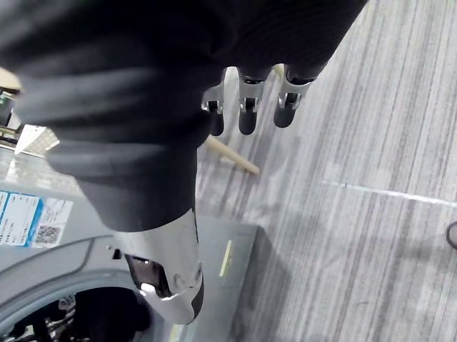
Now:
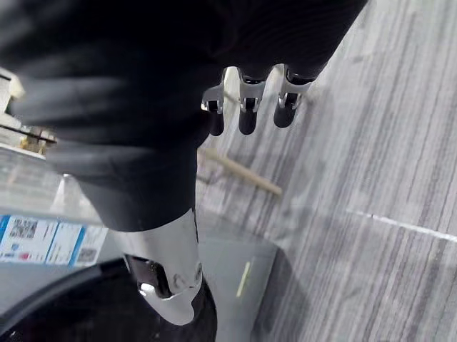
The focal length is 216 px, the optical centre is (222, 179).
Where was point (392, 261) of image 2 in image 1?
[366, 225]
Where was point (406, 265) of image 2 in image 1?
[380, 228]
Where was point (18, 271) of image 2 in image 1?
out of view
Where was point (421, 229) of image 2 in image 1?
[392, 192]
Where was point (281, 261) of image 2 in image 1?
[262, 238]
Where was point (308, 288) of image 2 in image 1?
[289, 262]
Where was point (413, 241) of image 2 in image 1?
[384, 205]
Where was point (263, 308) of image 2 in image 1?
[245, 286]
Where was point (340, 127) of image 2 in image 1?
[313, 102]
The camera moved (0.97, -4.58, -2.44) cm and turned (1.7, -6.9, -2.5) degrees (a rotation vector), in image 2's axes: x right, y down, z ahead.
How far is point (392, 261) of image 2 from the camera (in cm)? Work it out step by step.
Match in image 1: (366, 225)
Lens distortion: small
With the camera's turn undone = (366, 225) rotated by (-1.7, 6.9, 2.5) degrees = (406, 244)
Disparity in y = 244 - 261 = -17 px
Pixels from centre = 244 - 179 = 65 px
Depth = (focal length * move down - pixels from centre * move ahead) / disparity = (216 * (-4.58) - 65 * (-2.44)) / (-17) = (-989.28 - (-158.6)) / (-17) = -830.68 / (-17) = 48.9 cm
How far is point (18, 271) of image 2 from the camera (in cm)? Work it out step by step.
Match in image 1: out of view, so can't triangulate
Depth ≈ 28.0 cm
